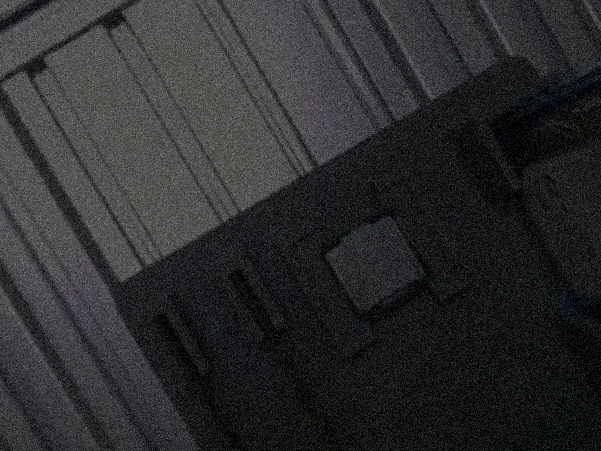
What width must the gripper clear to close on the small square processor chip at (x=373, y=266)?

1.3 inches

